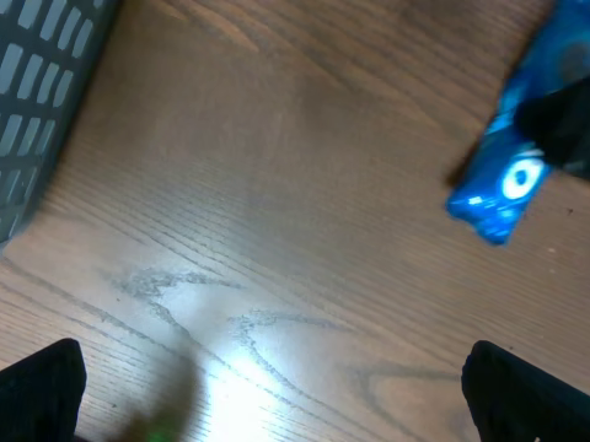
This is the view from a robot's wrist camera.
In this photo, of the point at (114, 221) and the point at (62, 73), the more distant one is the point at (114, 221).
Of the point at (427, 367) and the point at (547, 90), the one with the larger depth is the point at (427, 367).
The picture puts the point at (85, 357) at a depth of 34 centimeters.
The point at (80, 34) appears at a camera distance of 25 centimeters.
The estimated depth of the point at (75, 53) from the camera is 26 centimeters.
